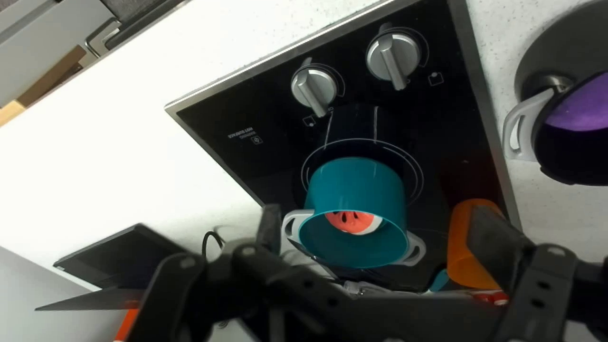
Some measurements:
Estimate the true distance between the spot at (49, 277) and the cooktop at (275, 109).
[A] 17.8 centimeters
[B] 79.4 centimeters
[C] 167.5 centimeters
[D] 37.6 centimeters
[B]
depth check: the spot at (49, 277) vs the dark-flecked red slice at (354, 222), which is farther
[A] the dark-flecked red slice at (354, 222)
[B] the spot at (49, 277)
[B]
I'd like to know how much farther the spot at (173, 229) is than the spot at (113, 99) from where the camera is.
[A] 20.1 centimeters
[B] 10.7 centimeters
[A]
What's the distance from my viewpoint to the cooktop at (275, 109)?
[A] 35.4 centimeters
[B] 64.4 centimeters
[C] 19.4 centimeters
[A]
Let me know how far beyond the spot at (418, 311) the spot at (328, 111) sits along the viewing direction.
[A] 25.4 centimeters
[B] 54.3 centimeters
[A]
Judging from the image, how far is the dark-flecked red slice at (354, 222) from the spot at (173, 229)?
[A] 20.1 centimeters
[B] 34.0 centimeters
[B]
